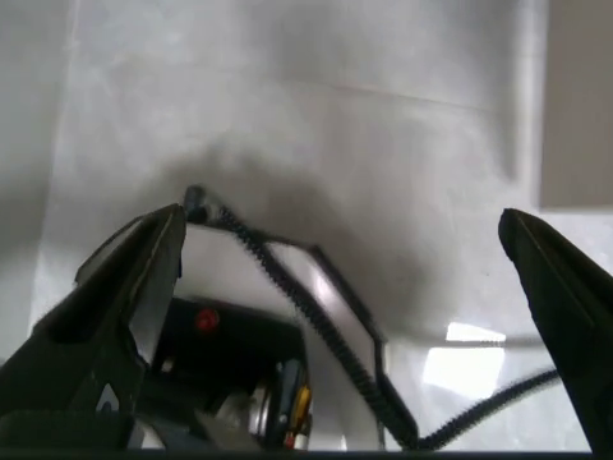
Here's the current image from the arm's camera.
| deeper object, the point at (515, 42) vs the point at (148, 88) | point at (148, 88) |
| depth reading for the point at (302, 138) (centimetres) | 74.4 |
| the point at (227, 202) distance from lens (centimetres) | 78.3 |
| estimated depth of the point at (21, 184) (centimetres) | 78.9 |
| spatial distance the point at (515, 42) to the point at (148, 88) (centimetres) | 65.2 |
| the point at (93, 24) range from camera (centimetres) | 82.4 |
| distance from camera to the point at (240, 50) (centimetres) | 76.1 |
